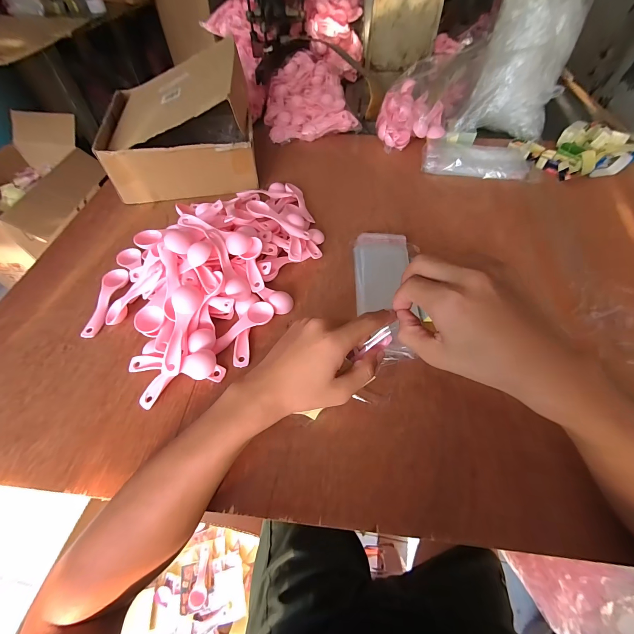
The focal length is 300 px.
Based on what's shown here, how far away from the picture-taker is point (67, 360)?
15.62 inches

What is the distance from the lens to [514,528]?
0.935 feet

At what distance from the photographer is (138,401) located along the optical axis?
357 mm

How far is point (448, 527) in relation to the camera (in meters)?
0.28

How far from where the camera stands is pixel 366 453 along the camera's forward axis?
32.0 cm

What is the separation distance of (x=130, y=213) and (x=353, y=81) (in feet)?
2.86

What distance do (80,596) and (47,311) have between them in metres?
0.38

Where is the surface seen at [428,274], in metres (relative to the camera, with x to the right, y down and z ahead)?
(0.088, -0.034, 0.233)

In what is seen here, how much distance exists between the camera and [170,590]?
2.364 feet

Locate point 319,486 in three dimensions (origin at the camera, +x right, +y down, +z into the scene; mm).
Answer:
(3, 175, 306)

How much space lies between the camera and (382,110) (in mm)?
717

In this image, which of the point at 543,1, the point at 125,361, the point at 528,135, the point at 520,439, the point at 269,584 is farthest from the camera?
the point at 528,135

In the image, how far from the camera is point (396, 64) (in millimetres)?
885

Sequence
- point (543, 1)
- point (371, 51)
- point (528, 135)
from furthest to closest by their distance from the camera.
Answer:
1. point (371, 51)
2. point (528, 135)
3. point (543, 1)

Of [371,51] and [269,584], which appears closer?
[269,584]

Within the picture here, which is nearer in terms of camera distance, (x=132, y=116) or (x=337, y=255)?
(x=337, y=255)

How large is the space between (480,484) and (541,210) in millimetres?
515

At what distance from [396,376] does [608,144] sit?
0.76 meters

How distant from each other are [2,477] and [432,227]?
690 mm

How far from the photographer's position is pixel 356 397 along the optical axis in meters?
0.36

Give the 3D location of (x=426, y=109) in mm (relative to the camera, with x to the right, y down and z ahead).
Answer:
(269, -508, 726)

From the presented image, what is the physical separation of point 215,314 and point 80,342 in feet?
0.62

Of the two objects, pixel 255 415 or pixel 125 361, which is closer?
pixel 255 415
